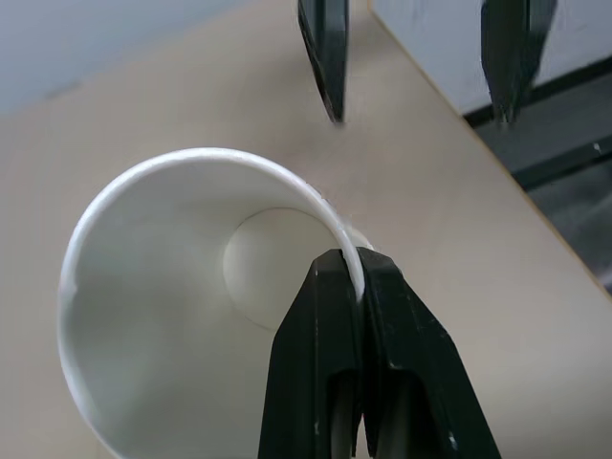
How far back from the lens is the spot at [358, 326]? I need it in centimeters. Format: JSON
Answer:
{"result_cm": 6.5}
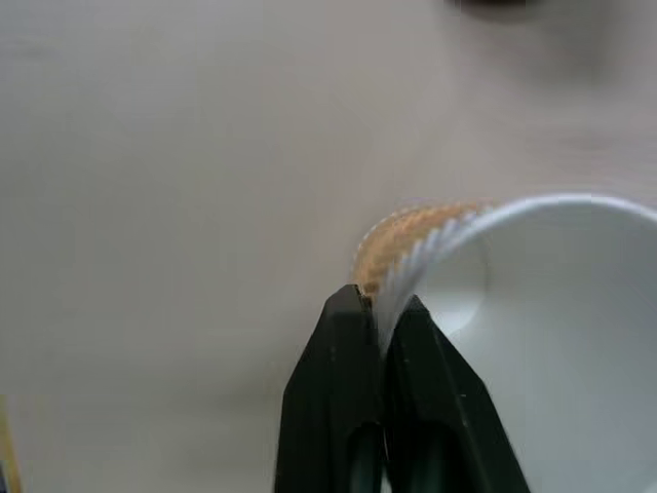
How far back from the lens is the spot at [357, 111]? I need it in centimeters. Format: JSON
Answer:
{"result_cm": 17.7}
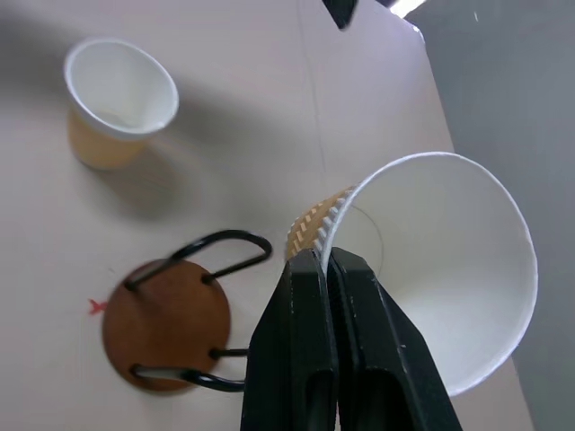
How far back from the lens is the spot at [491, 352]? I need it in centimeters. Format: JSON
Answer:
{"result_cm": 10.9}
